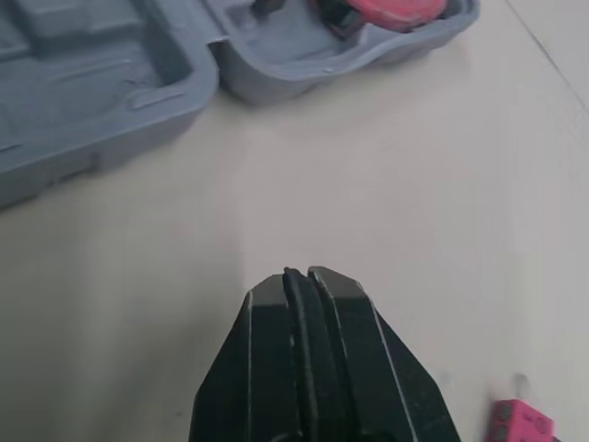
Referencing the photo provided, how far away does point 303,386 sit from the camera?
61 millimetres

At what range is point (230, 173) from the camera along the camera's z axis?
13.5 centimetres

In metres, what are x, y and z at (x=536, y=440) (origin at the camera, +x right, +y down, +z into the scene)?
(0.076, 0.069, 0.140)

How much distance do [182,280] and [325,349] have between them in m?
0.06

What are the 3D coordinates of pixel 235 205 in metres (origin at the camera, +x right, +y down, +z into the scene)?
(-0.018, -0.005, 0.132)

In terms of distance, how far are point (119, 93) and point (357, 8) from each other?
0.277ft

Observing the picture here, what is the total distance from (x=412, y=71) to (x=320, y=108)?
0.178ft

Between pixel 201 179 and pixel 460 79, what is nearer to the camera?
pixel 201 179

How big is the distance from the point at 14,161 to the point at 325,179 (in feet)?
0.29

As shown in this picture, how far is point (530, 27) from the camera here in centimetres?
25.4

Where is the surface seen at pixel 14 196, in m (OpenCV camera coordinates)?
(-0.067, -0.006, 0.103)

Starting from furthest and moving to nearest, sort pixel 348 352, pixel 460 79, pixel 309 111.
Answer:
pixel 460 79, pixel 309 111, pixel 348 352

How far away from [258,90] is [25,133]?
0.07 metres

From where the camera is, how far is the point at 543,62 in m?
0.25

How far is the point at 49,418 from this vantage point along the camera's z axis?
0.10m

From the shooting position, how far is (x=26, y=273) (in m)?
0.10

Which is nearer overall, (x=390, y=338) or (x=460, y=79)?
(x=390, y=338)

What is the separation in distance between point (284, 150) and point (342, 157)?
0.070 feet

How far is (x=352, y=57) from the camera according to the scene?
0.471 feet

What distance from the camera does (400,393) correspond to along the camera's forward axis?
0.06m

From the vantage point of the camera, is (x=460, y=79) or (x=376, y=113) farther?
(x=460, y=79)

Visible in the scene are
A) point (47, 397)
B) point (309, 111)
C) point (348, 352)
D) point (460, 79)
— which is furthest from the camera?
point (460, 79)

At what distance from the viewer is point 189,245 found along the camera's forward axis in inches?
4.82
